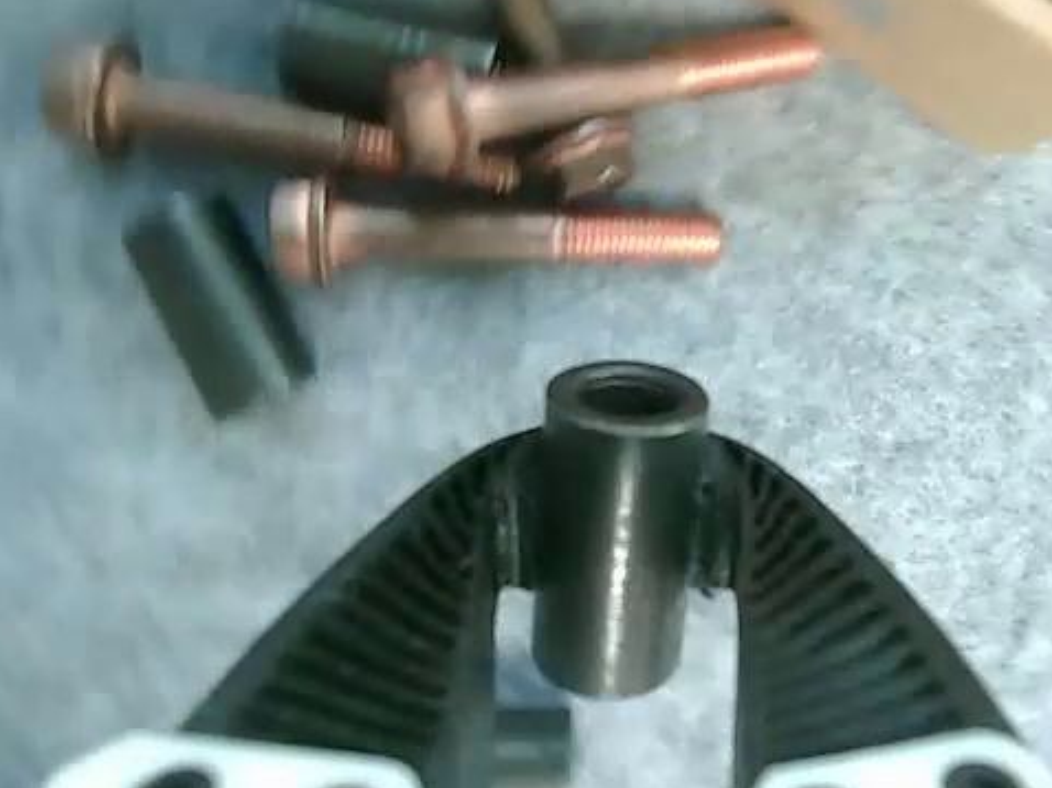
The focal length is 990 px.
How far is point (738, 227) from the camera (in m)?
0.180
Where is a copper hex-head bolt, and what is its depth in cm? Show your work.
Location: (324, 236)
Edge pixels: (272, 234), (643, 213)
Size in the image = √((643 - 272)² + (234 - 213)²) = 372 px
Physical size ≈ 6.0 cm
Depth = focal length × physical size / size in the image = 990 × 6.0 / 372 = 16.0 cm
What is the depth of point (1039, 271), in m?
0.187
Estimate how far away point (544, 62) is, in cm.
16.6
